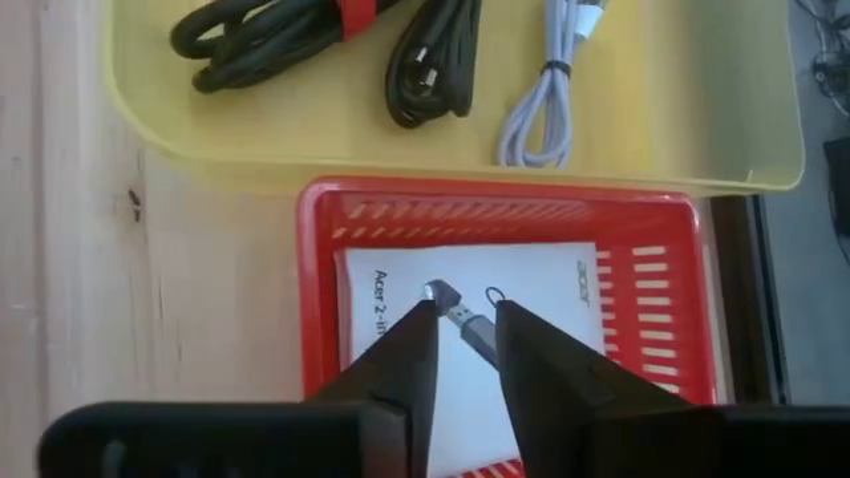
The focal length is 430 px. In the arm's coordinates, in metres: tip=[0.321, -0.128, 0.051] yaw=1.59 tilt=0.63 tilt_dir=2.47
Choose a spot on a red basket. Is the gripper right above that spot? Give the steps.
Red basket: pixel (498, 211)
Where the gripper would land: (381, 306)
Error right in the image: about 0.023 m
Error up in the image: about 0.031 m
Image right, in the arm's axes = (cos(yaw), sin(yaw)) = (cos(1.59), sin(1.59)) = (-0.019, 1.000)
Image up, in the arm's axes = (-sin(yaw), cos(yaw)) = (-1.000, -0.019)
Move = error right * image right + error up * image up = 0.023 * (-0.019, 1.000) + 0.031 * (-1.000, -0.019) = (-0.031, 0.022) m
Goal = tip + move = (0.321, -0.128) + (-0.031, 0.022) = (0.290, -0.106) m
Length of the move = sqrt((-0.031)^2 + 0.022^2) = 0.038 m
Lined up (within 0.02 m)? 0.038 >= 0.02, so no
